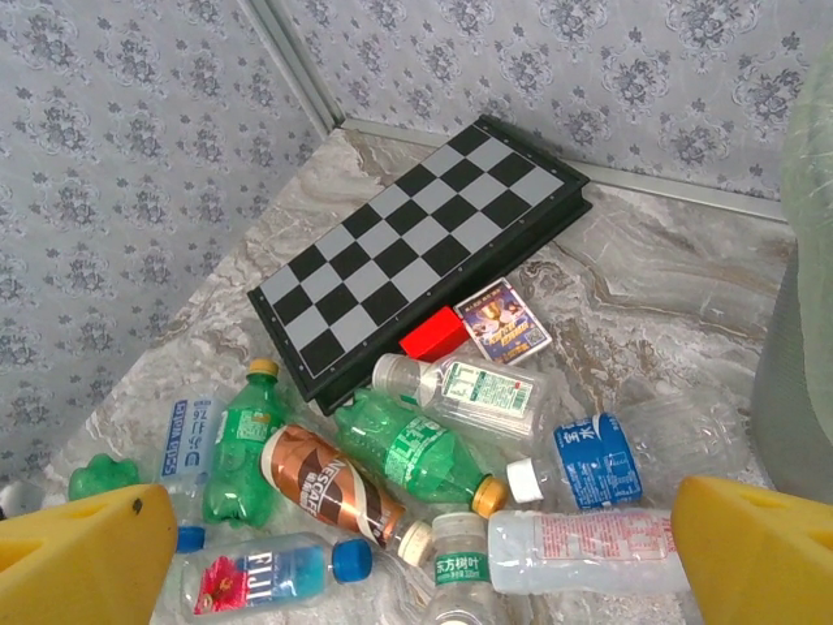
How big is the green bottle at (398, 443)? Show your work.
Actual size: about 15.8 cm
Opposite edges: (341, 408), (503, 506)
Size in pixels = sqrt((503 - 341)^2 + (506 - 408)^2) = 189 px
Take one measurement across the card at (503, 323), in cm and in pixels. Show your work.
Actual size: about 5.9 cm
Opposite edges: (475, 341), (529, 308)
Size in pixels = sqrt((529 - 475)^2 + (341 - 308)^2) = 63 px
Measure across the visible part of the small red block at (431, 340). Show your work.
Actual size: about 6.0 cm
Opposite edges: (411, 357), (460, 319)
Size in pixels = sqrt((460 - 411)^2 + (357 - 319)^2) = 62 px
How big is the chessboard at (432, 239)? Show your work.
Actual size: about 35.3 cm
Opposite edges: (282, 358), (543, 153)
Size in pixels = sqrt((543 - 282)^2 + (358 - 153)^2) = 332 px
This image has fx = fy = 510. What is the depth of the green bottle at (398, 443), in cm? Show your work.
Distance = focal length * actual size / size in pixels = 510 * 15.8 / 189 = 42.6 cm
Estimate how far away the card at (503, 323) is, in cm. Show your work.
Distance = focal length * actual size / size in pixels = 510 * 5.9 / 63 = 47.8 cm
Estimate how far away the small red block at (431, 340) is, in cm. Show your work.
Distance = focal length * actual size / size in pixels = 510 * 6.0 / 62 = 49.4 cm
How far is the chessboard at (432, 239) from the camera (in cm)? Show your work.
Distance = focal length * actual size / size in pixels = 510 * 35.3 / 332 = 54.2 cm
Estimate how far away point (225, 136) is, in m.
0.713
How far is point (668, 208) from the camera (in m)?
0.508
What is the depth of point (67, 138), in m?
0.569
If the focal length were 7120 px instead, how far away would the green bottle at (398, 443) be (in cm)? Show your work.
Distance = focal length * actual size / size in pixels = 7120 * 15.8 / 189 = 595.2 cm
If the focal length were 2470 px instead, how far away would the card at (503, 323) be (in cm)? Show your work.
Distance = focal length * actual size / size in pixels = 2470 * 5.9 / 63 = 231.3 cm
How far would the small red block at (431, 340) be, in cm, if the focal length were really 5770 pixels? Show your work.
Distance = focal length * actual size / size in pixels = 5770 * 6.0 / 62 = 558.4 cm
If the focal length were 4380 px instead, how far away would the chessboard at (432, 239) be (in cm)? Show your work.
Distance = focal length * actual size / size in pixels = 4380 * 35.3 / 332 = 465.7 cm
